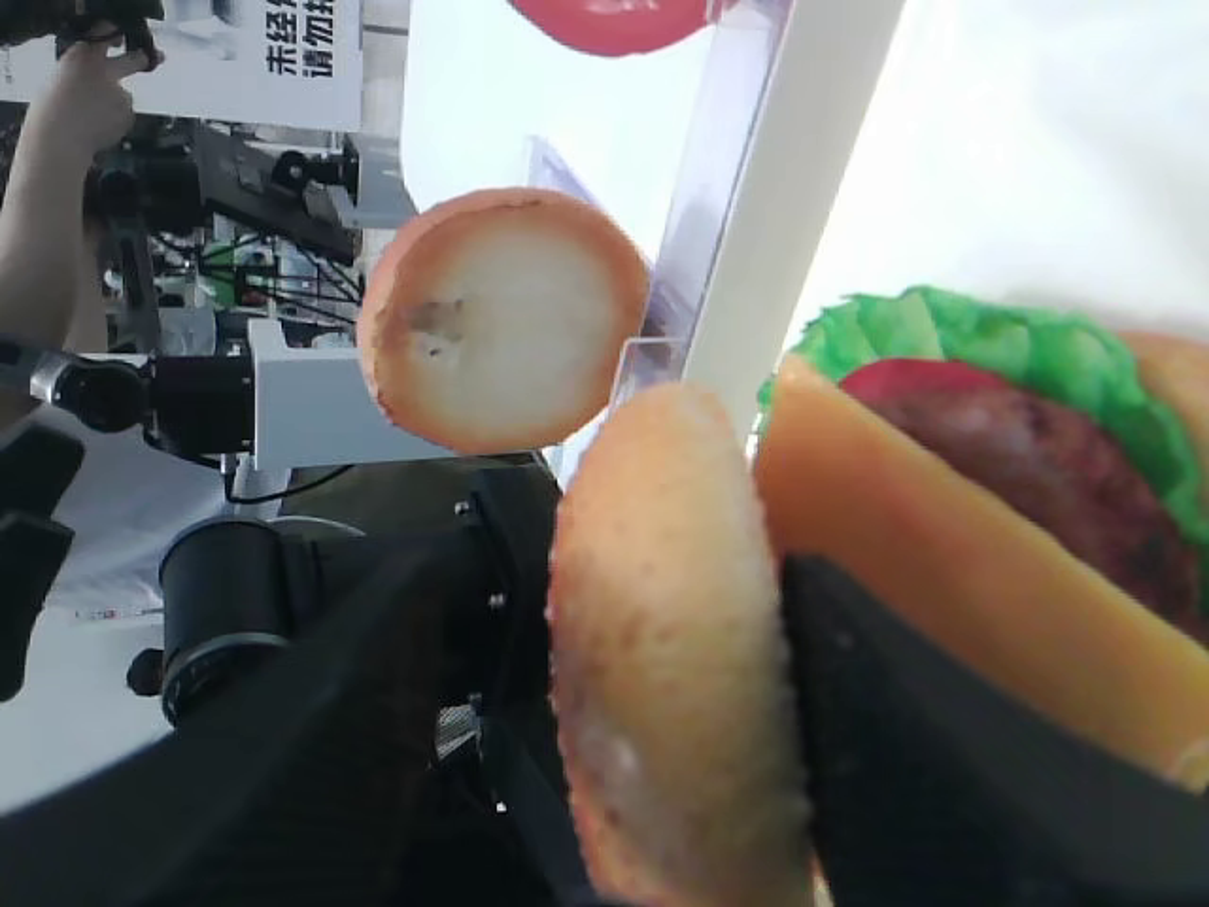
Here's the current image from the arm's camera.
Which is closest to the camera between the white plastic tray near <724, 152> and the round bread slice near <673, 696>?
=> The round bread slice.
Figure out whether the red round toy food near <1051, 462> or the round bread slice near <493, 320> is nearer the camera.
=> The red round toy food.
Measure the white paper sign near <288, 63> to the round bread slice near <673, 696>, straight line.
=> 268 cm.
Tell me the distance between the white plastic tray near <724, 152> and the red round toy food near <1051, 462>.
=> 18 cm.
